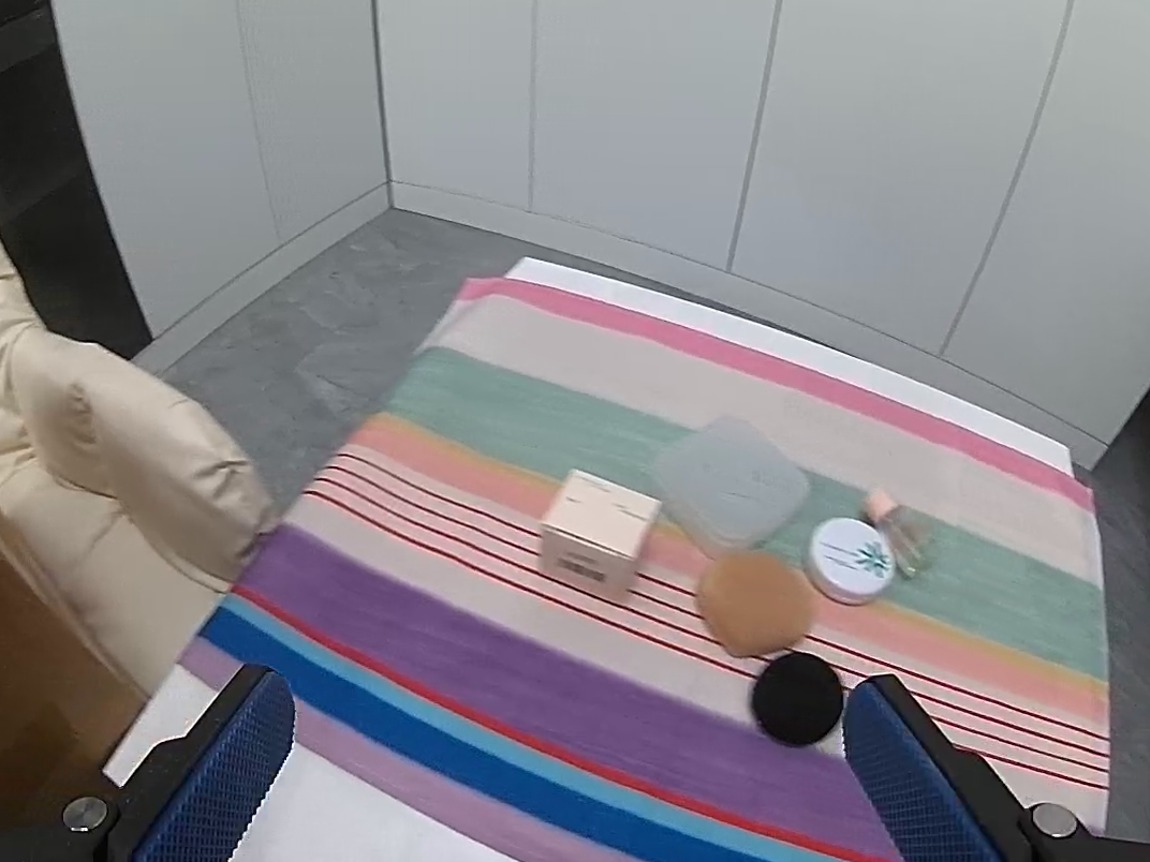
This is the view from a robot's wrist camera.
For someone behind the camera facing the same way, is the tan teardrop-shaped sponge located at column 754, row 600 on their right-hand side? Yes.
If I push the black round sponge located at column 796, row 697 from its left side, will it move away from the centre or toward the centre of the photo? Away from the centre.
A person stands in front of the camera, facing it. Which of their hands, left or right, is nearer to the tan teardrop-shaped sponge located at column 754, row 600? Left.
